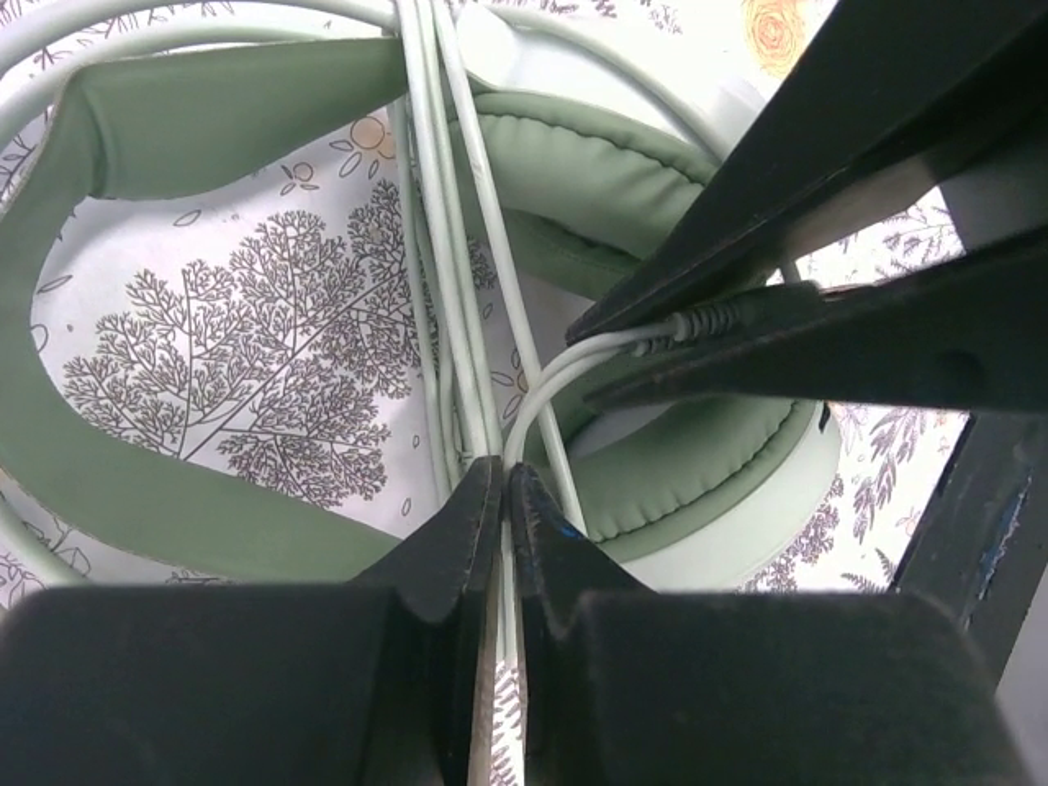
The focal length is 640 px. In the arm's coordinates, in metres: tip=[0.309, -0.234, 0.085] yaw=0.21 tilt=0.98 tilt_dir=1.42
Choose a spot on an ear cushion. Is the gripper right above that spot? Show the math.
Ear cushion: at (595, 184)
Spot straight below the gripper: (410, 457)
Offset right in the image: about 0.009 m
Offset up in the image: about 0.062 m
Image right, in the arm's axes = (cos(yaw), sin(yaw)) = (cos(0.21), sin(0.21)) = (0.978, 0.208)
Image up, in the arm's axes = (-sin(yaw), cos(yaw)) = (-0.208, 0.978)
Move = offset right * image right + offset up * image up = 0.009 * (0.978, 0.208) + 0.062 * (-0.208, 0.978) = (-0.004, 0.063) m
New position = tip + move = (0.309, -0.234) + (-0.004, 0.063) = (0.305, -0.171) m
Distance to move = sqrt((-0.004)^2 + 0.063^2) = 0.063 m
Lined up (within 0.02 m)? 0.063 >= 0.02, so no
